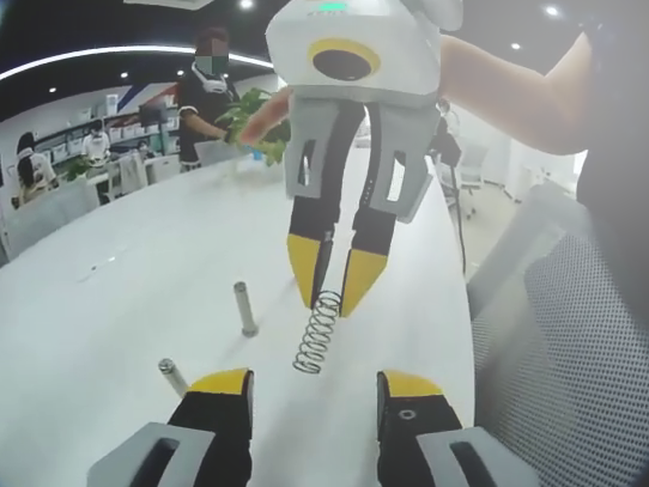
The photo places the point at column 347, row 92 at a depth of 11.3 cm.
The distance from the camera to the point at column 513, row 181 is 358.8 cm.
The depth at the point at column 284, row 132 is 71.8 cm.
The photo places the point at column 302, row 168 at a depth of 13.9 cm.
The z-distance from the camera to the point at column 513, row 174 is 358.1 cm.
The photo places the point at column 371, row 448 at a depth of 12.9 cm.
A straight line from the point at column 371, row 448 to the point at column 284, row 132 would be 77.7 cm long.
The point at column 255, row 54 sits 378.4 cm from the camera.
